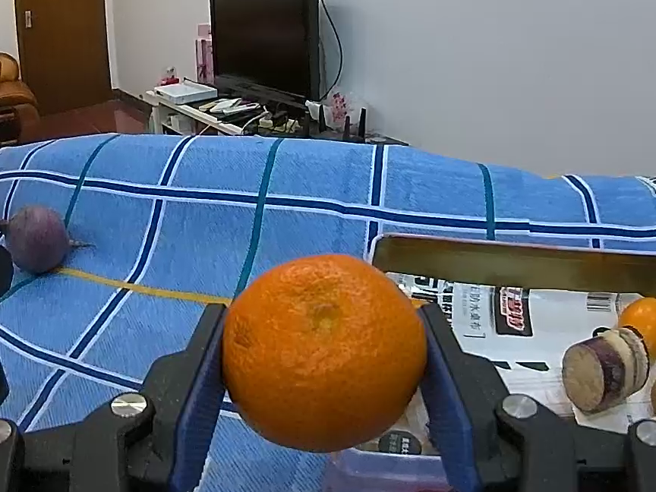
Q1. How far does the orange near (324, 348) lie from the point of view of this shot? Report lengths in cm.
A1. around 8.8 cm

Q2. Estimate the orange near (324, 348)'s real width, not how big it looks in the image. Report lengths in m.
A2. around 0.044 m

